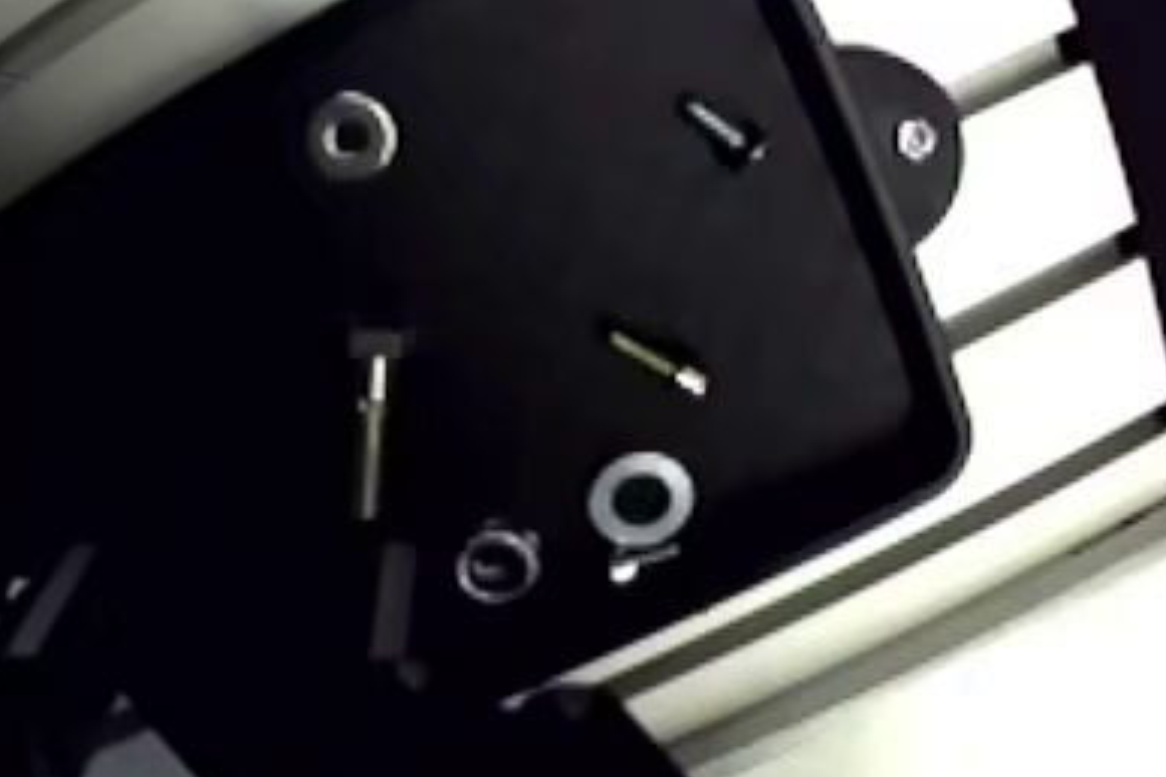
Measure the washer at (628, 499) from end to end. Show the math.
Real span ≈ 2.4 cm
Edge pixels: (589, 499), (694, 499)
Span in pixels = 694 − 589 = 105 px
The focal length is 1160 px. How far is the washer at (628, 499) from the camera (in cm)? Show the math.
Depth = focal length × real span ÷ span in pixels = 1160 × 2.4 ÷ 105 = 26.5 cm
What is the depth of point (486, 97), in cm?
21.8
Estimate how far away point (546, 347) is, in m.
0.241
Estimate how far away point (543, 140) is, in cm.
22.1
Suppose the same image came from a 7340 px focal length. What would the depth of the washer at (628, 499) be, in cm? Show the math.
Depth = focal length × real span ÷ span in pixels = 7340 × 2.4 ÷ 105 = 167.8 cm
